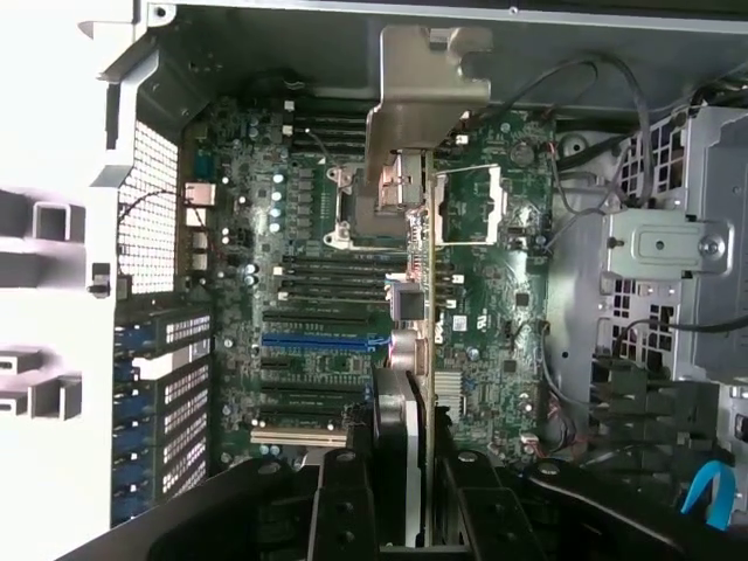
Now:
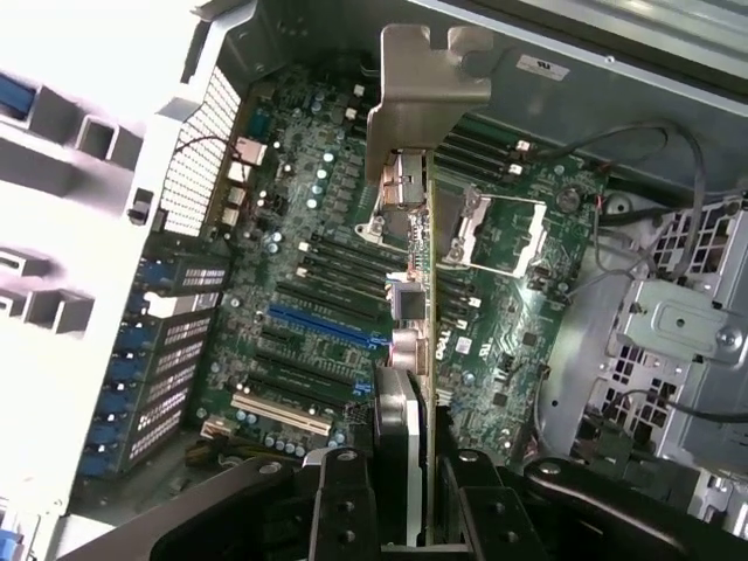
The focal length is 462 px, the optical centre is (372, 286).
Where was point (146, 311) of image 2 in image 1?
[138, 377]
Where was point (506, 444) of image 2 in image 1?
[528, 408]
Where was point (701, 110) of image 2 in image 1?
[618, 34]
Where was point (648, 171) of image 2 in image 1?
[591, 105]
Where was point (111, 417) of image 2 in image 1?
[133, 488]
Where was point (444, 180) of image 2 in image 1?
hidden
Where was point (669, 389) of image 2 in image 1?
[668, 312]
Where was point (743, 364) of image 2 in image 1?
[732, 268]
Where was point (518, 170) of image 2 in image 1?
[464, 139]
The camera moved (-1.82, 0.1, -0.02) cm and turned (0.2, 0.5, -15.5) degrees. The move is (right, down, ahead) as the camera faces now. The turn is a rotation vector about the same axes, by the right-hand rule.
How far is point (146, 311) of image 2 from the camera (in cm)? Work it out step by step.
Match in image 1: (138, 377)
Lens distortion: small
With the camera's turn undone = (138, 377) rotated by (-0.2, -0.5, 15.5) degrees = (117, 312)
Shift in x = 117 - 146 = -29 px
Pixels from centre = 117 - 372 = -255 px
Depth = (focal length · move right - pixels from centre · move ahead) / shift = (462 · (-1.82) - (-255) · (-0.02)) / (-29) = (-840.84 - 5.1) / (-29) = -845.94 / (-29) = 29.2 cm
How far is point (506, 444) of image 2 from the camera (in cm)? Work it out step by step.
Match in image 1: (528, 408)
Lens distortion: small
With the camera's turn undone = (528, 408) rotated by (-0.2, -0.5, 15.5) degrees = (485, 446)
Shift in x = 485 - 506 = -21 px
Pixels from centre = 485 - 372 = 113 px
Depth = (focal length · move right - pixels from centre · move ahead) / shift = (462 · (-1.82) - 113 · (-0.02)) / (-21) = (-840.84 - (-2.26)) / (-21) = -838.58 / (-21) = 39.9 cm
